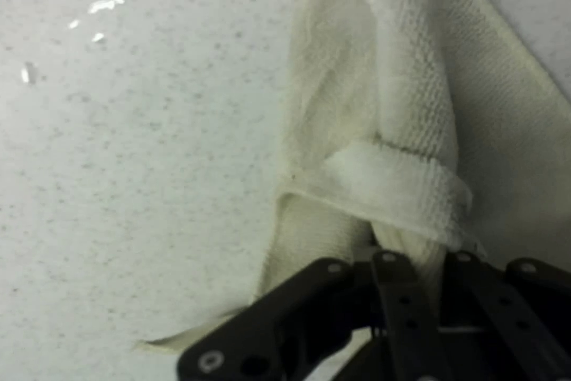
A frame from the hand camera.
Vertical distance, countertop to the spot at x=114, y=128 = 0 mm
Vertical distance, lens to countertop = 165 mm
